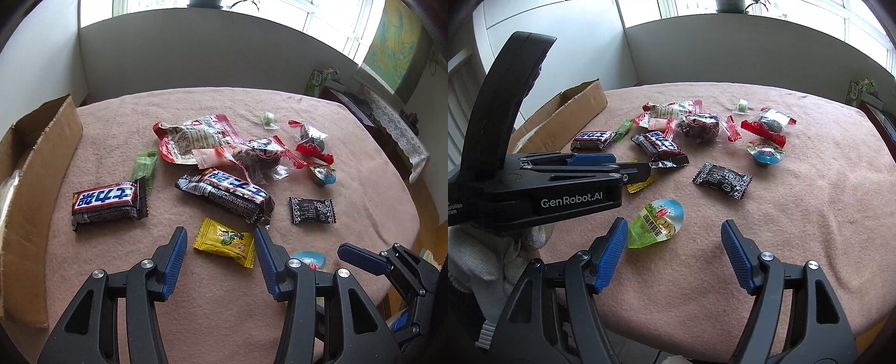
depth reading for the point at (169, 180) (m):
0.16
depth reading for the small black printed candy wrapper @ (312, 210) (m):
0.15
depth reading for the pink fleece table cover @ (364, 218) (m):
0.16
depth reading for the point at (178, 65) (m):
0.56
